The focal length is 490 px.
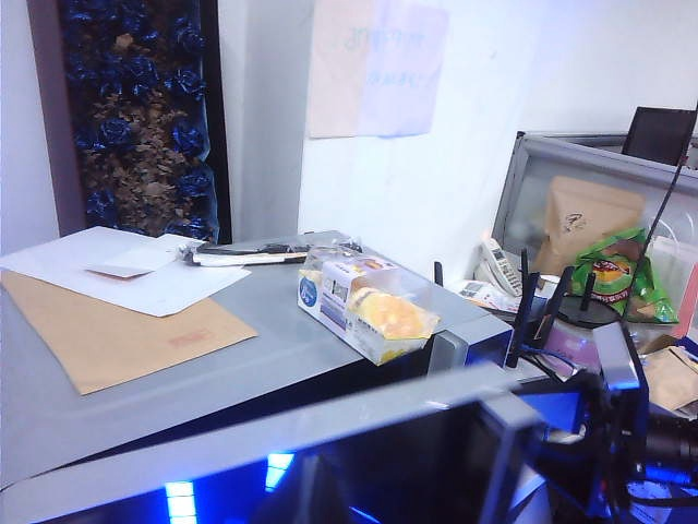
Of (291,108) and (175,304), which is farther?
(291,108)

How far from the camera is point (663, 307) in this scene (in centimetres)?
99.2

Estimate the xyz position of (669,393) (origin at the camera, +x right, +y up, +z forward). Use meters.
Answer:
(0.496, -0.208, 0.794)

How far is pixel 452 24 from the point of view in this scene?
0.89m

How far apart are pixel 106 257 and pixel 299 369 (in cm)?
27.6

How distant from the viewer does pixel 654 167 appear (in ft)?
3.57

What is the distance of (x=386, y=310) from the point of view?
16.73 inches

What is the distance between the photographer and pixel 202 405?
1.135 ft

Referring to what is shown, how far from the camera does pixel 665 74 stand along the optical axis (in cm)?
182.7

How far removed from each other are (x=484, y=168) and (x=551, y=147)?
0.27 metres

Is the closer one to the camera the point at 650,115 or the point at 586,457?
the point at 586,457

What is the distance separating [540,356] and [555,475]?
51.4cm

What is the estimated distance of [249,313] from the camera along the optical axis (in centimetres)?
46.9

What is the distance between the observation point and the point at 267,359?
1.330ft

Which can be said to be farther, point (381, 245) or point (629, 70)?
point (629, 70)

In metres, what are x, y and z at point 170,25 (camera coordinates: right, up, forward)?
(-0.262, 0.331, 0.694)

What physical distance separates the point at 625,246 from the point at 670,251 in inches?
3.37
